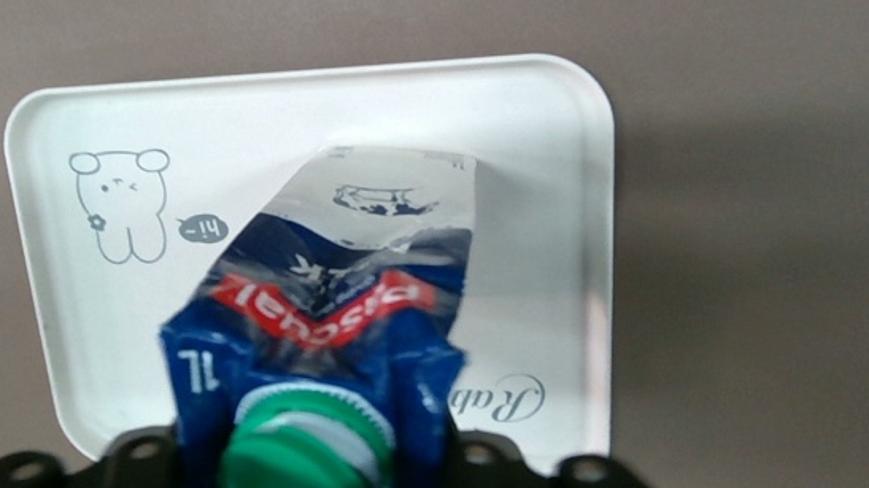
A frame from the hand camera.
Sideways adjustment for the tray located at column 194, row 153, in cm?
Left by 7.8 cm.

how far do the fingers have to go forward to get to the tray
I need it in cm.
16.7 cm.

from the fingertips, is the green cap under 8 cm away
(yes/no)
Yes.

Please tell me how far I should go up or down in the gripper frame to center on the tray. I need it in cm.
Up by 5.4 cm.

